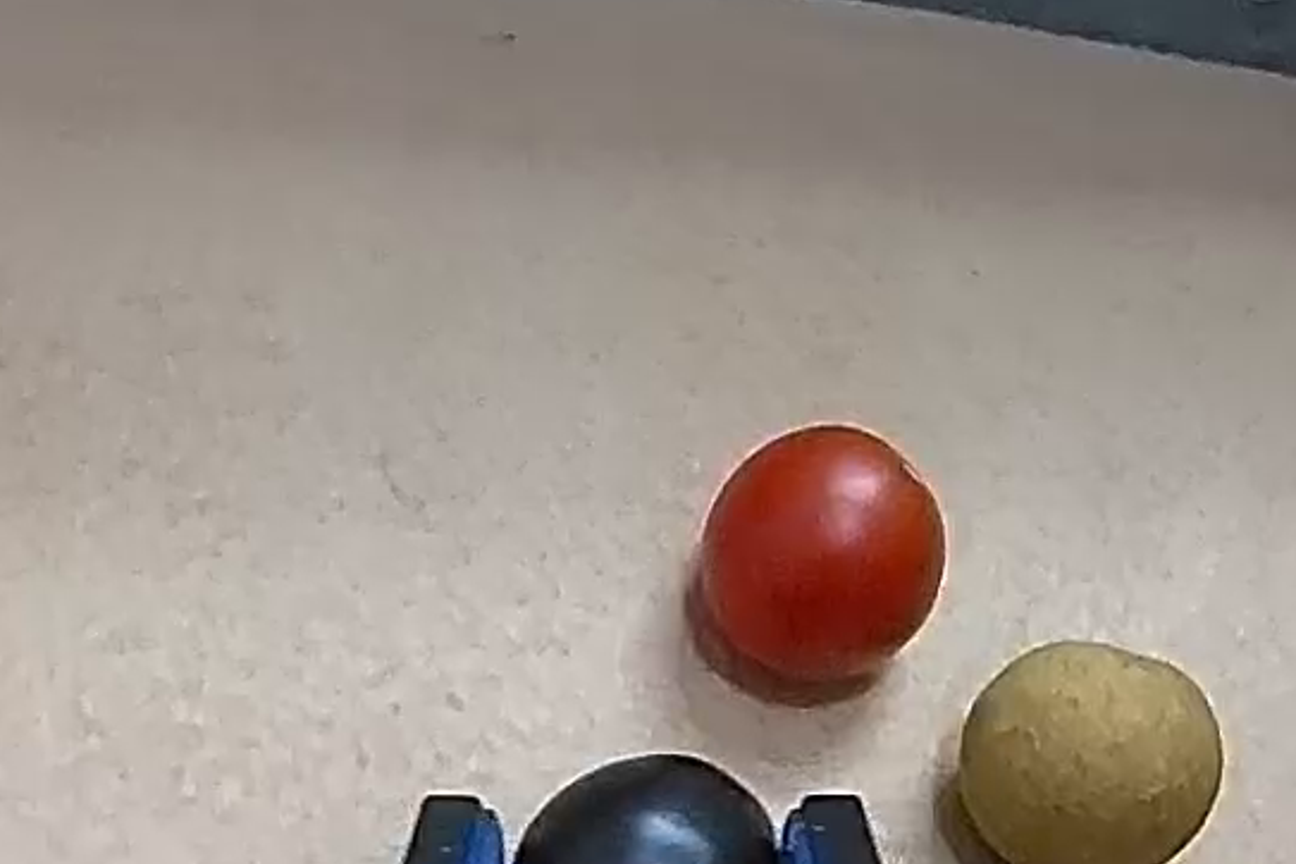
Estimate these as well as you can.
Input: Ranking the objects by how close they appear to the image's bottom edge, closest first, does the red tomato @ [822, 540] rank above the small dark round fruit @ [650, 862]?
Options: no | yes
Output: no
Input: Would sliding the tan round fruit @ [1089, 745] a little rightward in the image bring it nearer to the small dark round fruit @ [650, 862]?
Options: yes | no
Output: no
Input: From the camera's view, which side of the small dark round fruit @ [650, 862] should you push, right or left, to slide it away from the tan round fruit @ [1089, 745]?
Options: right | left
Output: right
